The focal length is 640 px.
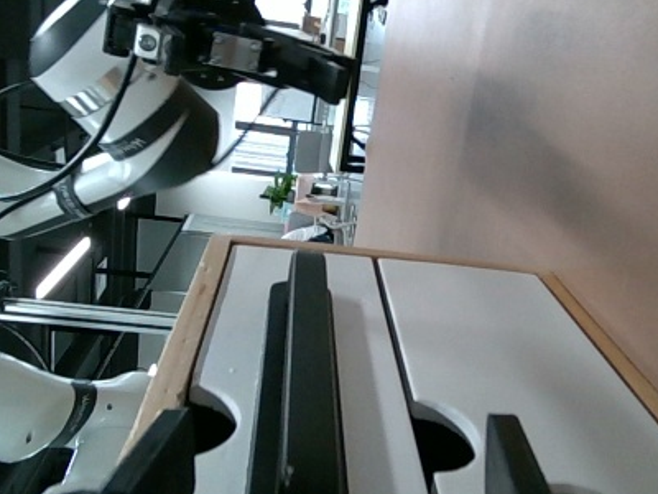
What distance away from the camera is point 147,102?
1.681 feet

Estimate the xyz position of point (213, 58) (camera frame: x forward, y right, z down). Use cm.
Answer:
(42.8, -7.7, -12.7)

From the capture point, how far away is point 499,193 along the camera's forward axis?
0.501m

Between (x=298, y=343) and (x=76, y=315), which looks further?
(x=76, y=315)

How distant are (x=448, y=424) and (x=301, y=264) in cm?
9.4

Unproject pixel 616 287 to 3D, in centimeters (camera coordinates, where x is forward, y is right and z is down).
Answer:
(31.0, 14.4, 2.0)

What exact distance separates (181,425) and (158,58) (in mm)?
330

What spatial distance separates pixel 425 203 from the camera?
0.757m

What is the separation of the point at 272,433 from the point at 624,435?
130mm

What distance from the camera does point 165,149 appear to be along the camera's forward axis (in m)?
0.534

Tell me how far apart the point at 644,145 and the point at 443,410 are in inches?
6.58

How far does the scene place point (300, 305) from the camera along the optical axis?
242mm

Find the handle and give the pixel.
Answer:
(306, 433)

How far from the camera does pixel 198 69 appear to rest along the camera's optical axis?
43.7 cm

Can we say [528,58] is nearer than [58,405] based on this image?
Yes

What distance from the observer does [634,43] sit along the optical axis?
0.307m

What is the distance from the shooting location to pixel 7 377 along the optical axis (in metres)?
0.732

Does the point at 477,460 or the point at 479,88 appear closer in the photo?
the point at 477,460
